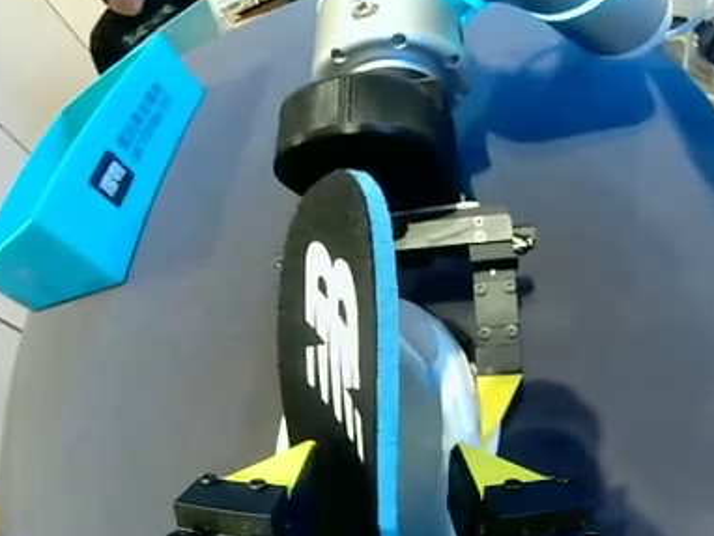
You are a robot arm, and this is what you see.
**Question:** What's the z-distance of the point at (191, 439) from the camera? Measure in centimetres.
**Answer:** 26.7

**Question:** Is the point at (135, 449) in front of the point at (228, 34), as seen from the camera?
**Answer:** yes

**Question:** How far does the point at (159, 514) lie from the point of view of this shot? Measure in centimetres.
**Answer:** 24.3

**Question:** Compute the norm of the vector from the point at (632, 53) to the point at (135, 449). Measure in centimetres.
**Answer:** 50.4

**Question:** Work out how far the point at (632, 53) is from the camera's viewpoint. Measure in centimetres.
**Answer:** 19.6

